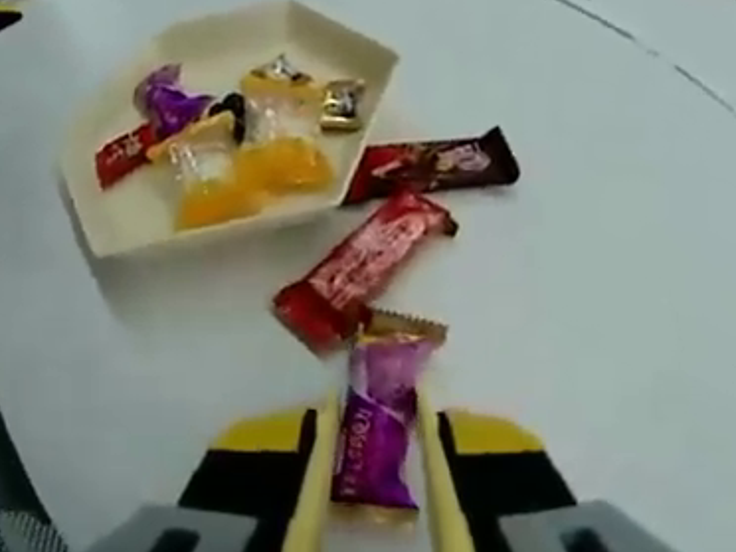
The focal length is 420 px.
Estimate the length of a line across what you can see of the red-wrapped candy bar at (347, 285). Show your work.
Actual size ~ 8.8 cm
Endpoints: (293, 332), (440, 208)
Size in the image = sqrt((440 - 293)**2 + (332 - 208)**2) = 192 px
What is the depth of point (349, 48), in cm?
25.1
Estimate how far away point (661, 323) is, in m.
0.176
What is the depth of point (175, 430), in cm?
14.8
